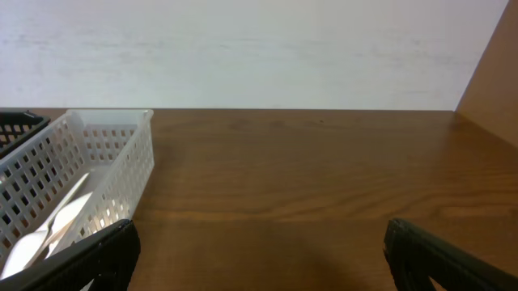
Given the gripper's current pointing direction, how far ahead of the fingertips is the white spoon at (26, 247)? Around 12.4 cm forward.
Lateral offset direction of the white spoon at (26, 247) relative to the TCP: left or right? Looks like left.
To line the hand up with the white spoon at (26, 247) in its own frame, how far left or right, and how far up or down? Move the gripper 23.5 cm left and 13.5 cm down.
